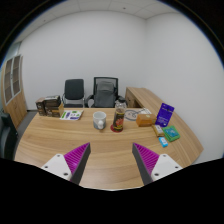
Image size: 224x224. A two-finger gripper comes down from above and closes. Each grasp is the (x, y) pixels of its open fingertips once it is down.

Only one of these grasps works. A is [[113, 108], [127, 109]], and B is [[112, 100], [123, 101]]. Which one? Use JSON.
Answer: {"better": "A", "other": "off_balance"}

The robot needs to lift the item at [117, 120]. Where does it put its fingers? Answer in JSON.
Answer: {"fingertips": [[114, 106], [126, 106]]}

